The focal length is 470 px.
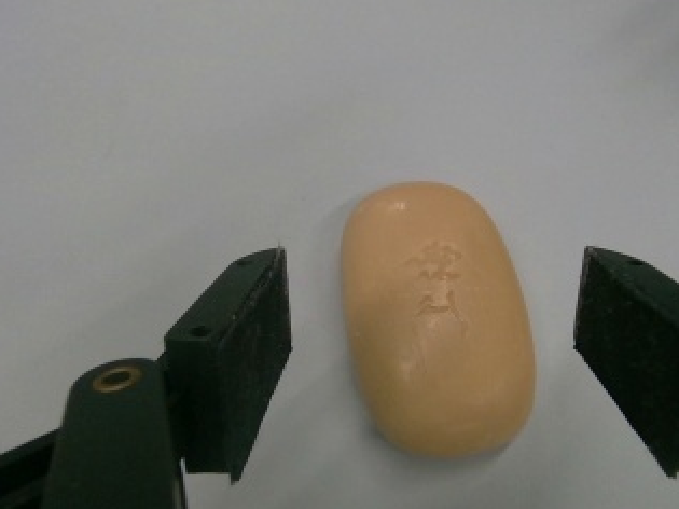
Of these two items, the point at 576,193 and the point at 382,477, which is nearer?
the point at 382,477

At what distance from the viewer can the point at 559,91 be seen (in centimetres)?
21.1

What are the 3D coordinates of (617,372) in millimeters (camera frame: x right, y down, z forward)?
(51, 21, 81)

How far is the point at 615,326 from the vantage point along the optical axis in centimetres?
8.1

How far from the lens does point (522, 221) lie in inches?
7.07

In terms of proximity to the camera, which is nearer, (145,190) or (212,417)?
(212,417)

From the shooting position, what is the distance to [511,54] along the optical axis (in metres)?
0.222

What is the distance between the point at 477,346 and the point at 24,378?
14.0cm

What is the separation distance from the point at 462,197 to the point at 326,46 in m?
0.113

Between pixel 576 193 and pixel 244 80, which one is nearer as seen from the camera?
pixel 576 193

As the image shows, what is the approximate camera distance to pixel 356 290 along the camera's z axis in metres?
0.148

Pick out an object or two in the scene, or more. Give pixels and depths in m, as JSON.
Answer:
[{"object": "soap", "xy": [438, 315], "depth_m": 0.137}]

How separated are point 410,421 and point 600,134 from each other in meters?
0.156

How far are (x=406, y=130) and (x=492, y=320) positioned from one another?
0.099m

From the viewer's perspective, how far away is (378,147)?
7.72 inches

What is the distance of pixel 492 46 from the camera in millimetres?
225

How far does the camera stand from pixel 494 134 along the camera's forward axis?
199 mm

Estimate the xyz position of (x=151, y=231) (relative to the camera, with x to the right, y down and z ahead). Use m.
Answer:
(-0.068, -0.008, 0.179)
